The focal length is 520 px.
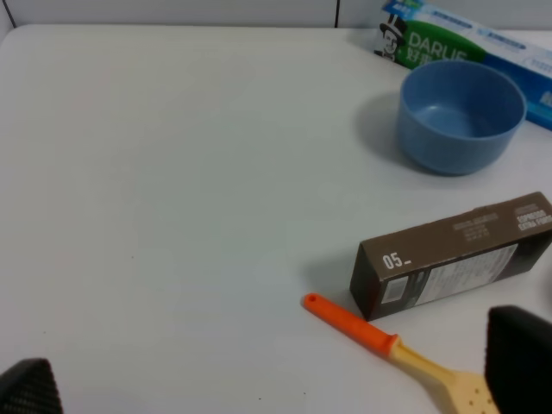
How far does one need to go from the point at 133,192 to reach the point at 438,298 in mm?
284

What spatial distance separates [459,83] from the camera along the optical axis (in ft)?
1.786

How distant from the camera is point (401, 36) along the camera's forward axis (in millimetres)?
606

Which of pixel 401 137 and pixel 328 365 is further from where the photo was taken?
pixel 401 137

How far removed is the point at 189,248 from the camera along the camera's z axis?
1.472 feet

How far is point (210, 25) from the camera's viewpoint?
0.674m

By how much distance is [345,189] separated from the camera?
50.0 cm

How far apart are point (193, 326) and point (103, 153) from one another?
21.6 centimetres

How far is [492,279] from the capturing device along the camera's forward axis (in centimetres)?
43.0

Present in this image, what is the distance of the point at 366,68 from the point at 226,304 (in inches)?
13.90

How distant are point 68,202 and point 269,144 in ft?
0.655

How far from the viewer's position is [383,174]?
514mm

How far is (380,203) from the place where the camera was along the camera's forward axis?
1.606ft

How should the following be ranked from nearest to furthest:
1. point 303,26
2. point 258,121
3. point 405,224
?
point 405,224, point 258,121, point 303,26

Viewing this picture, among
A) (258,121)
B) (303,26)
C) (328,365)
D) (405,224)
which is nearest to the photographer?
(328,365)

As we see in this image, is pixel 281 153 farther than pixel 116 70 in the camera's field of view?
No

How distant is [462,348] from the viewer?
39.9 cm

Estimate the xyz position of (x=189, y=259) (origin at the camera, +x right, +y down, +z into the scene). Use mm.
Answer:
(-72, 46, 441)

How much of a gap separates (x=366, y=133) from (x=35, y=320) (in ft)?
1.168

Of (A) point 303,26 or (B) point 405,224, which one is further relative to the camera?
(A) point 303,26

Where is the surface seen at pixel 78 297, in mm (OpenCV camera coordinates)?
(-154, 73, 415)

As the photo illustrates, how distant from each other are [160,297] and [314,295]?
12.2 centimetres

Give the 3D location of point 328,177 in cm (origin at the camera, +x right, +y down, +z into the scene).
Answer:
(5.2, -2.6, 50.9)
